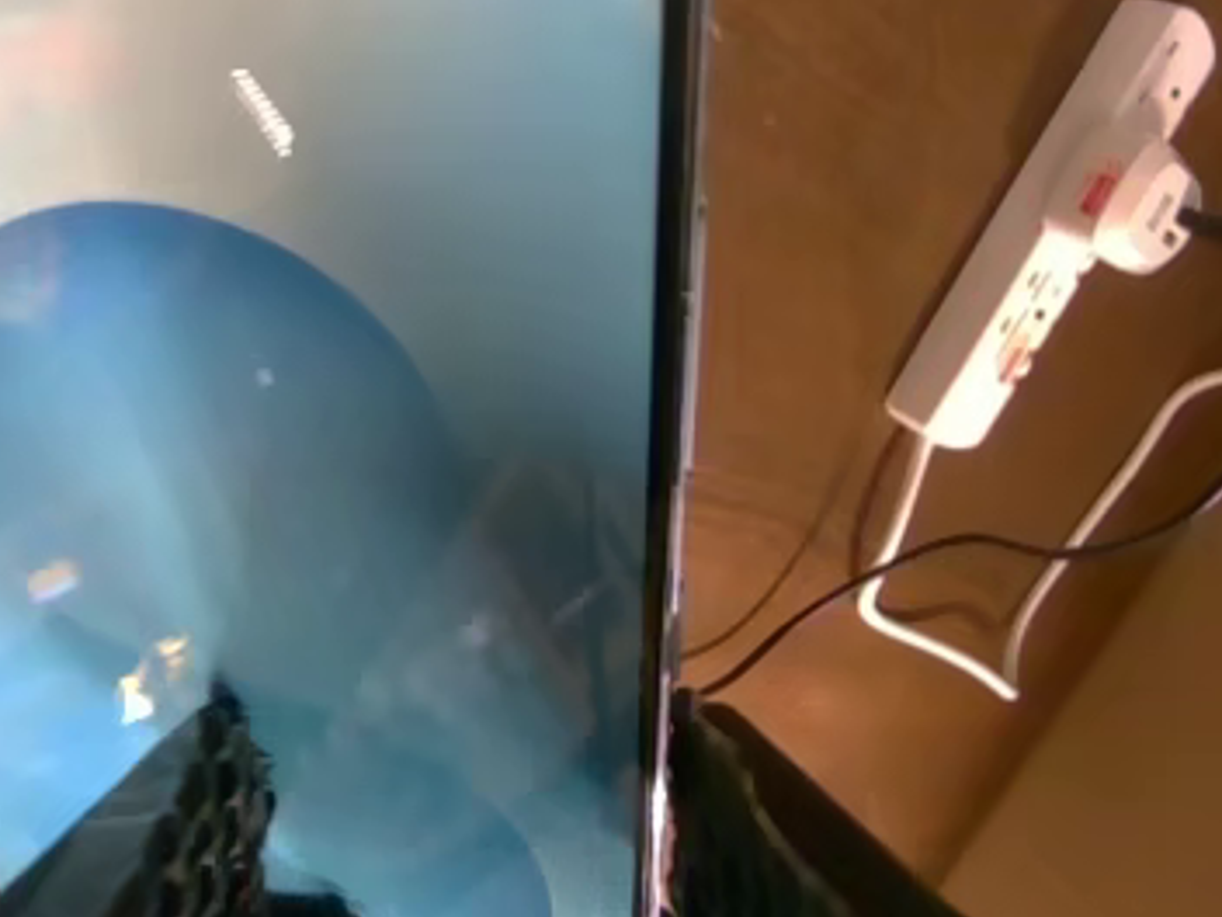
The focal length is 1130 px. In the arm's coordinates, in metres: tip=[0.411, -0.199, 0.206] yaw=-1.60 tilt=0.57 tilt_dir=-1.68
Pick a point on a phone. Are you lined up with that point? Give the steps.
Phone: pixel (137, 53)
Spot straight below the gripper: (463, 761)
Gap right in the image ≈ -0.016 m
Gap up in the image ≈ 0.059 m
Image right, in the arm's axes = (cos(yaw), sin(yaw)) = (cos(-1.60), sin(-1.60)) = (-0.029, -1.000)
Image up, in the arm's axes = (-sin(yaw), cos(yaw)) = (1.000, -0.029)
Move = gap right · image right + gap up · image up = -0.016 · (-0.029, -1.000) + 0.059 · (1.000, -0.029) = (0.059, 0.014) m
Target = tip + move = (0.411, -0.199) + (0.059, 0.014) = (0.470, -0.185) m
Length of the move = √(0.059² + 0.014²) = 0.061 m
Lined up (within 0.02 m)? 0.061 ≥ 0.02, so no
